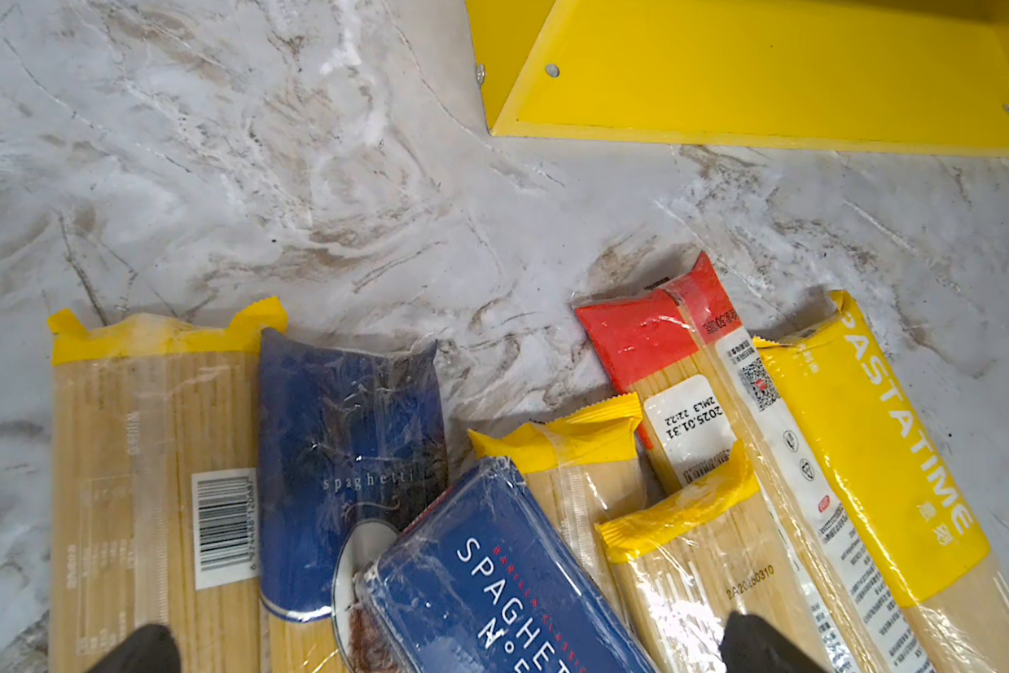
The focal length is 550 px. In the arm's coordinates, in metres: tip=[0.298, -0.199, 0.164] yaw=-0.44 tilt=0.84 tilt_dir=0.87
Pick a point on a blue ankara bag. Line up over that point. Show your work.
Blue ankara bag: pixel (351, 438)
Spot straight below the gripper: (365, 608)
Error right in the picture: about -0.005 m
Error up in the picture: about 0.057 m
Picture right, in the arm's axes = (cos(yaw), sin(yaw)) = (cos(-0.44), sin(-0.44)) = (0.905, -0.426)
Picture up, in the arm's axes = (-sin(yaw), cos(yaw)) = (0.426, 0.905)
Move = error right * picture right + error up * picture up = -0.005 * (0.905, -0.426) + 0.057 * (0.426, 0.905) = (0.020, 0.054) m
New position = tip + move = (0.298, -0.199) + (0.020, 0.054) = (0.318, -0.145) m
Distance to move = sqrt(0.020^2 + 0.054^2) = 0.058 m
Lined up before the move (within 0.02 m)? 0.058 >= 0.02, so no
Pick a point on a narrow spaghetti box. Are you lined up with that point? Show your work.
Narrow spaghetti box: pixel (528, 658)
Spot straight below the gripper: (365, 608)
Error right in the picture: about 0.055 m
Error up in the picture: about -0.016 m
Picture right, in the arm's axes = (cos(yaw), sin(yaw)) = (cos(-0.44), sin(-0.44)) = (0.905, -0.426)
Picture up, in the arm's axes = (-sin(yaw), cos(yaw)) = (0.426, 0.905)
Move = error right * picture right + error up * picture up = 0.055 * (0.905, -0.426) + (-0.016) * (0.426, 0.905) = (0.043, -0.038) m
New position = tip + move = (0.298, -0.199) + (0.043, -0.038) = (0.341, -0.237) m
Distance to move = sqrt(0.043^2 + (-0.038)^2) = 0.057 m
Lined up (within 0.02 m)? 0.057 >= 0.02, so no
